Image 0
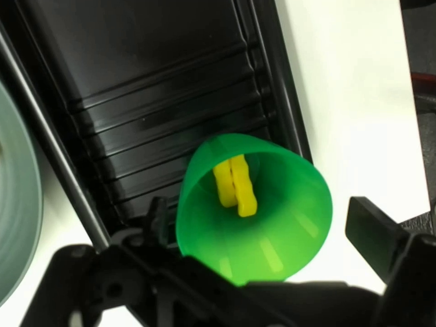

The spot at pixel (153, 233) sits 12.0 cm from the camera.
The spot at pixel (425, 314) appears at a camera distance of 7.8 cm.
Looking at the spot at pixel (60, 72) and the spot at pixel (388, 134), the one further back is the spot at pixel (388, 134).
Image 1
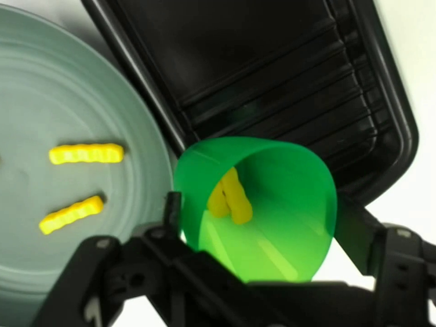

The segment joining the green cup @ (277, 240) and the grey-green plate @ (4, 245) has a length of 23.6 cm.
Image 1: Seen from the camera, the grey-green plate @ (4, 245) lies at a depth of 27.4 cm.
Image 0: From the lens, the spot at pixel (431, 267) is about 9.8 cm away.
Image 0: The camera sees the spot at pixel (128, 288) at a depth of 11.4 cm.
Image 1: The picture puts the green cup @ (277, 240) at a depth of 18.6 cm.
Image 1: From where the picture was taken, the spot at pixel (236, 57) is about 24.1 cm away.
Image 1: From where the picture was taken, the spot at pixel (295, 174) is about 17.8 cm away.
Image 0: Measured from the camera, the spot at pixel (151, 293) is 10.1 cm away.
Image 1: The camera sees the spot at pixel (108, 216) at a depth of 27.1 cm.
